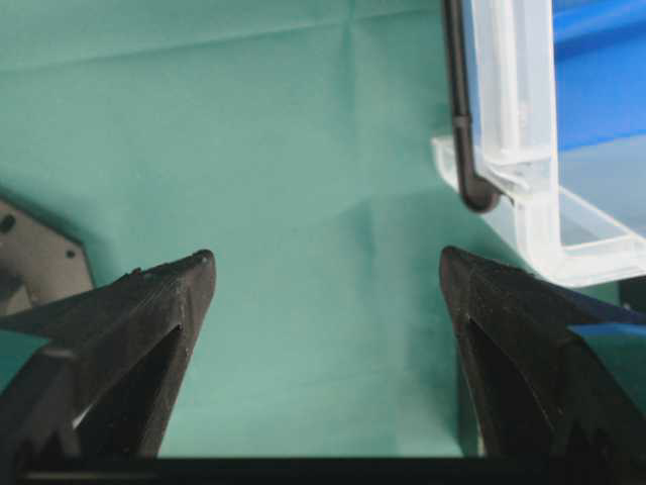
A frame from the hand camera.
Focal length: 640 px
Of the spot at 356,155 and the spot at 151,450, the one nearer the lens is the spot at 151,450.
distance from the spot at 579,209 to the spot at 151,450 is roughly 25.9 cm
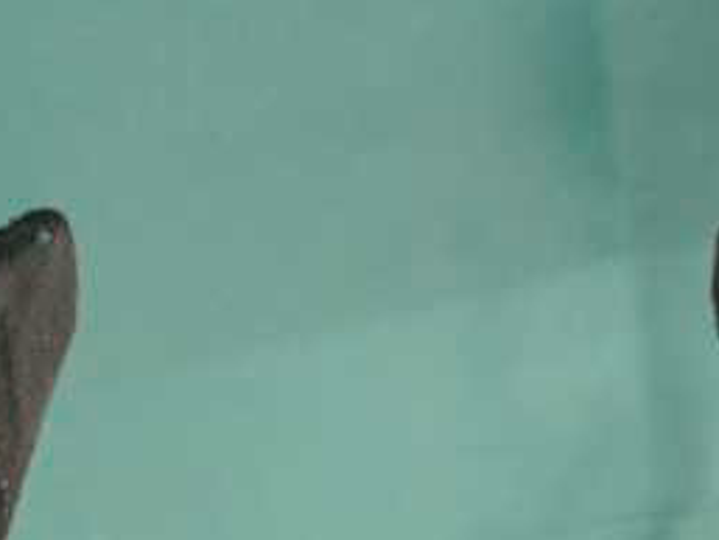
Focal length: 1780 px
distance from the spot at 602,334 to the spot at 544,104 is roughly 6.3 cm
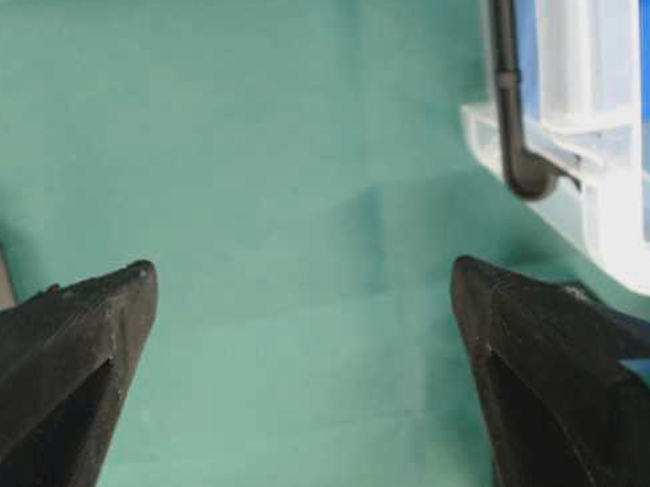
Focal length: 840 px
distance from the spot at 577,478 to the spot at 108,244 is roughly 32.1 cm
